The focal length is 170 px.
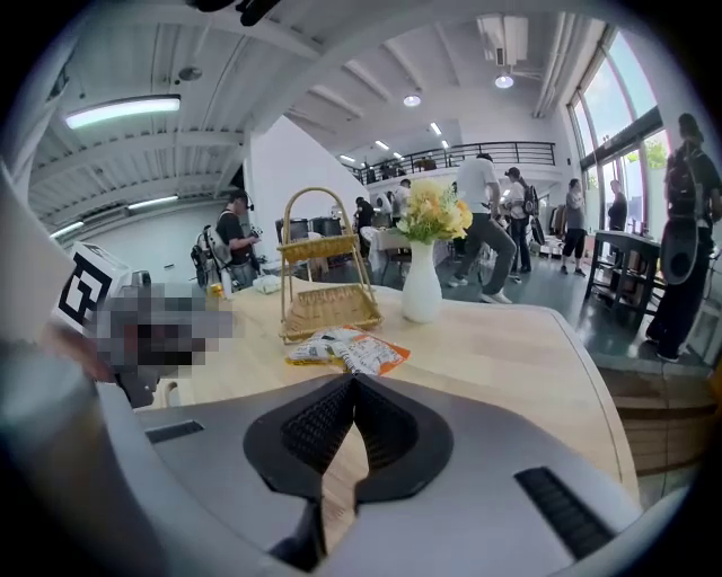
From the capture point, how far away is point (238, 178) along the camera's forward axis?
281.9cm

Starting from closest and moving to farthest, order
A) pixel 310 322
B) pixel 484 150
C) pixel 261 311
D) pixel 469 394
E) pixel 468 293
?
pixel 469 394
pixel 310 322
pixel 261 311
pixel 468 293
pixel 484 150

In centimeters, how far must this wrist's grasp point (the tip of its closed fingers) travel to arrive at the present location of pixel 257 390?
24.9

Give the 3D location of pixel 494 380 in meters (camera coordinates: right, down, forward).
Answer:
(0.219, 0.146, 0.211)

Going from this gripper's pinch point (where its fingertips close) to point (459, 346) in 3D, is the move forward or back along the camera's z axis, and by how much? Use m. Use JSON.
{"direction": "forward", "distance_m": 0.199}

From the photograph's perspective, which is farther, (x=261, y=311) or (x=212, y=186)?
(x=212, y=186)

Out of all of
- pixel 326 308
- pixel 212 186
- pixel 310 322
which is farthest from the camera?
pixel 212 186

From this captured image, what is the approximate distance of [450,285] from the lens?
180.1cm

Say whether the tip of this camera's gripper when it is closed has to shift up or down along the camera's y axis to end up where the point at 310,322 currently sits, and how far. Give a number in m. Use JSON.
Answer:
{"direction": "down", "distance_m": 0.032}

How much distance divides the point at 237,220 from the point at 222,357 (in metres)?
1.635

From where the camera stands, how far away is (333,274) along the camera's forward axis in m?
2.817

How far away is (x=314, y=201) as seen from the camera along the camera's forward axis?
3.129 metres

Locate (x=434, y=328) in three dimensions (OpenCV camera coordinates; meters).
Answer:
(0.183, 0.092, 0.380)

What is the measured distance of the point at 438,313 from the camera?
0.409m

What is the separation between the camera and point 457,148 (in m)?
3.809

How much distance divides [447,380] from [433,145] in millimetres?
6463

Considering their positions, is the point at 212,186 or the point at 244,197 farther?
the point at 212,186

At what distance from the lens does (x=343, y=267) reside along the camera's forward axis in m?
3.201

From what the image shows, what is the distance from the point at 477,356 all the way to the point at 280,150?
3.329 metres

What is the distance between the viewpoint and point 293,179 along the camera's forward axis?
2489mm

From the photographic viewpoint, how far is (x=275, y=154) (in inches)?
81.19

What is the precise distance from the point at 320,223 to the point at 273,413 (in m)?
3.294

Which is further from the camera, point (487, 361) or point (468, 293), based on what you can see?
point (468, 293)

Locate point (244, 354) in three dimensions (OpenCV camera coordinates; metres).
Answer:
(-0.267, 0.152, 0.344)

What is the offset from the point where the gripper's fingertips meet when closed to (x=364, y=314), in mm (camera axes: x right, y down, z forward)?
(25, 11, 325)

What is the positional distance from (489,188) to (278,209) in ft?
8.609

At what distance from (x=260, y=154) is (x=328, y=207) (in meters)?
1.917
